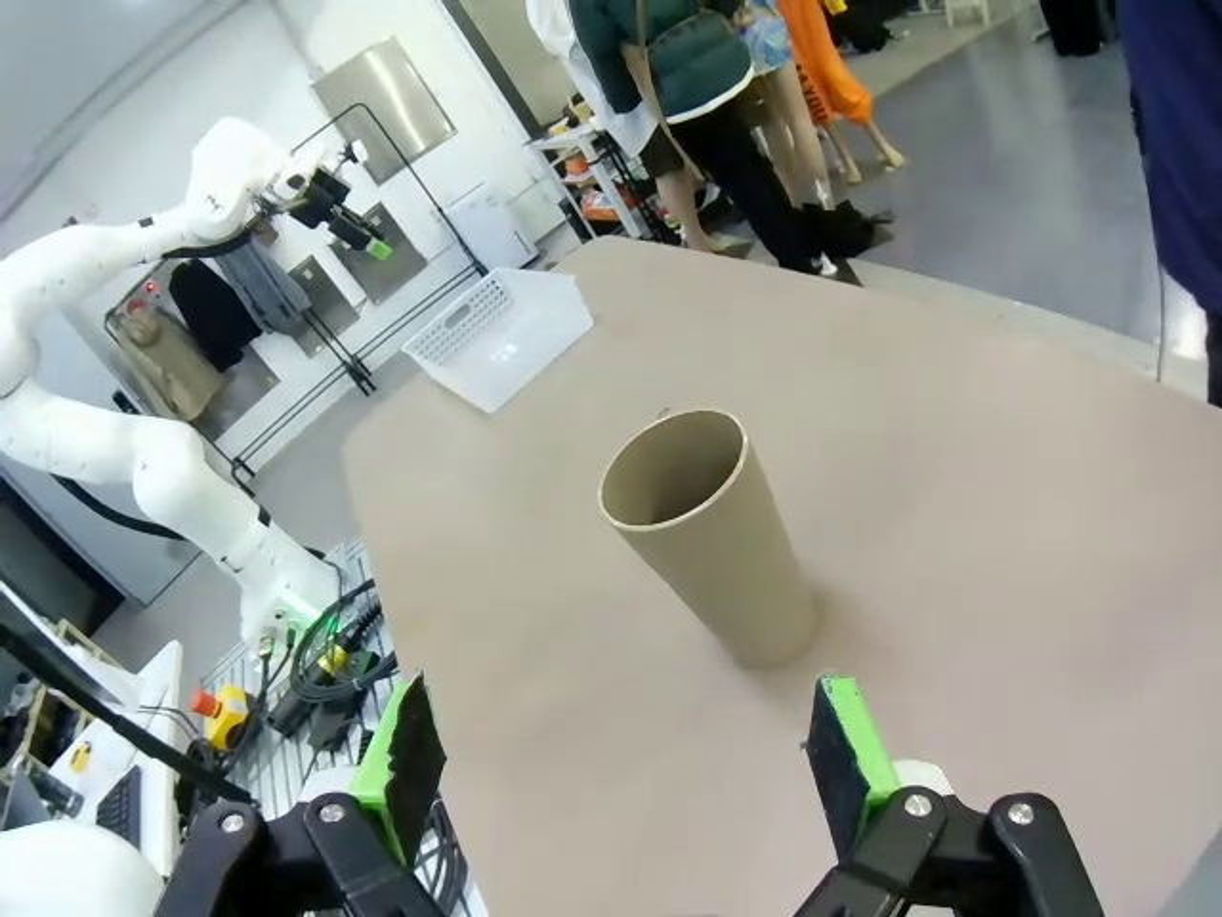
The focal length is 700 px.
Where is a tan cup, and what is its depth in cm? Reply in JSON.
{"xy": [715, 516], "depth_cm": 33.1}
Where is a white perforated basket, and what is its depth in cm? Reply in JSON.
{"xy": [503, 354], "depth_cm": 90.8}
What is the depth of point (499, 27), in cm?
351.7
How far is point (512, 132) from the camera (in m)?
3.70
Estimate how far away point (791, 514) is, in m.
0.51
